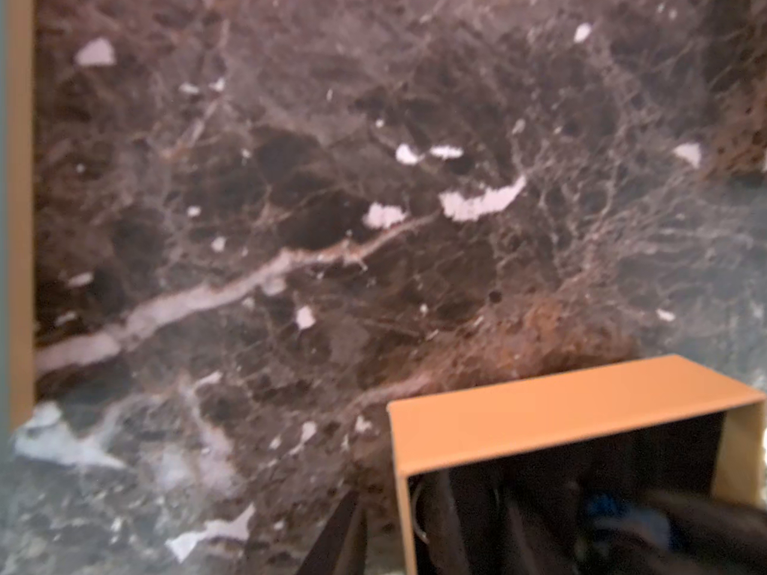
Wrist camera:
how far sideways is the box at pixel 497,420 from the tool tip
Right by 14 mm
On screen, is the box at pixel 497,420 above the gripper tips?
Yes
